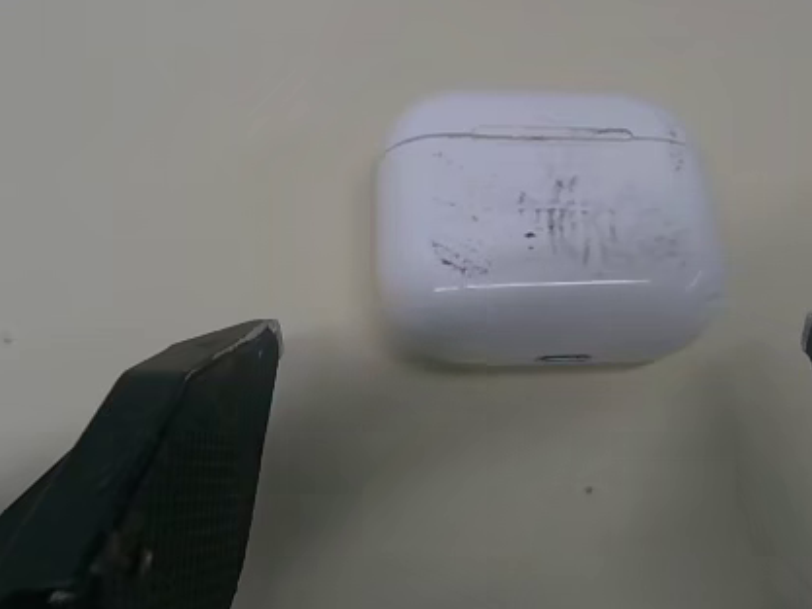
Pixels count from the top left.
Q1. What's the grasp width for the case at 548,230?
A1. around 46 millimetres

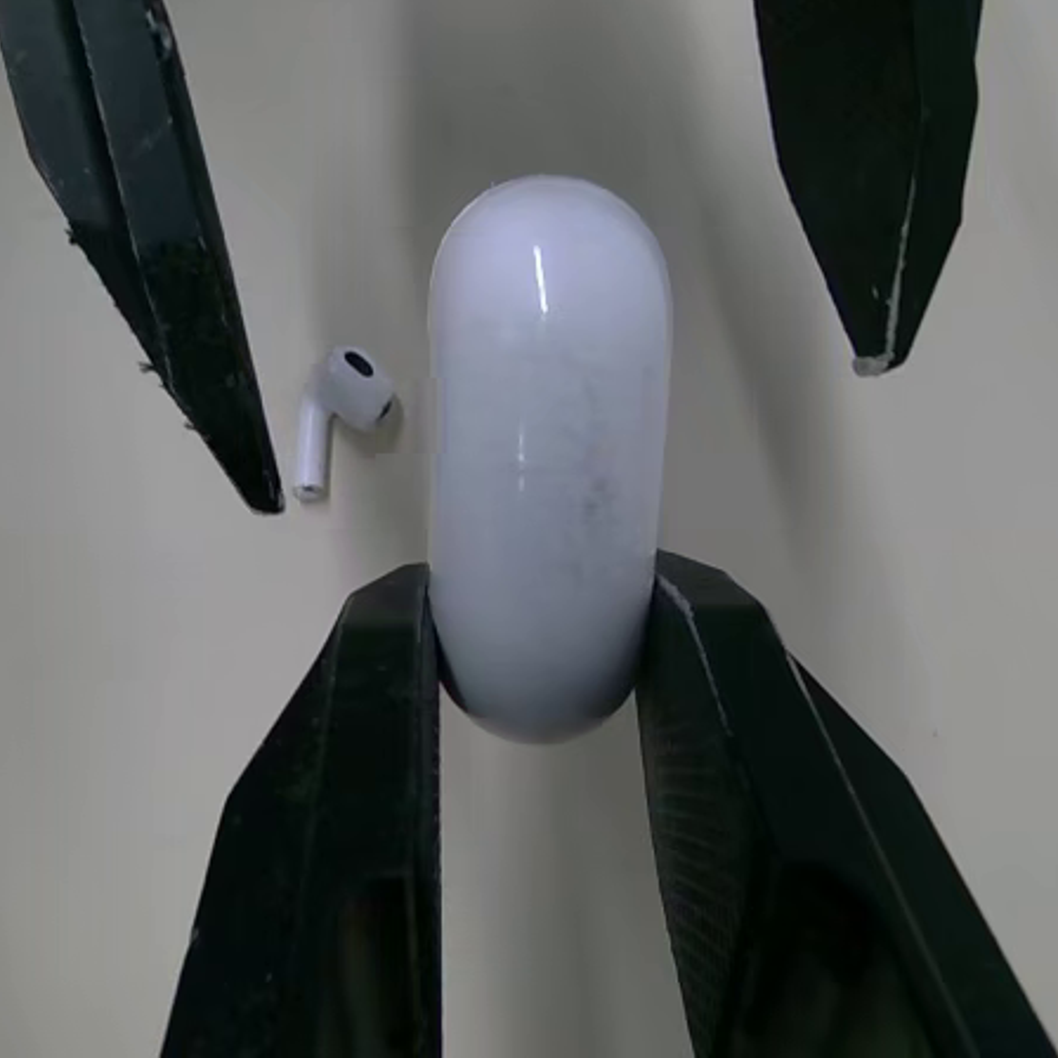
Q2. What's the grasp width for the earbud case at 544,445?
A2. around 20 millimetres

